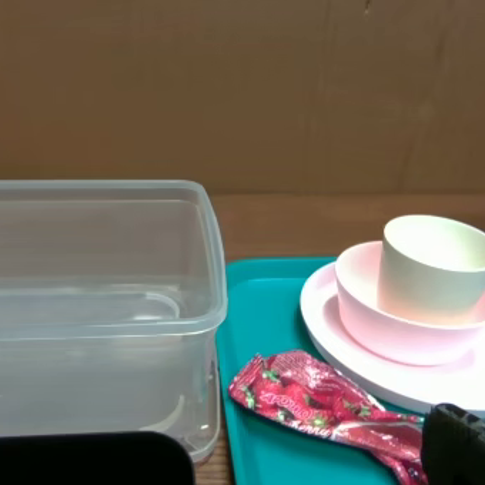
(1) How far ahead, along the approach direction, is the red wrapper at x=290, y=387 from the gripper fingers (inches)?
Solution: About 6.2 in.
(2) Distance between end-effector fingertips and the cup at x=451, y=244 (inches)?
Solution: About 11.8 in.
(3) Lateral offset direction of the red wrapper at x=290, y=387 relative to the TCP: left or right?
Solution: Right.
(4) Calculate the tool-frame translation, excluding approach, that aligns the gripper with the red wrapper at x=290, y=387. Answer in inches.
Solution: 2.2 in to the right, 5.2 in down.
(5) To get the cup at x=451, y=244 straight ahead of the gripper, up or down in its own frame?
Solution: Down.
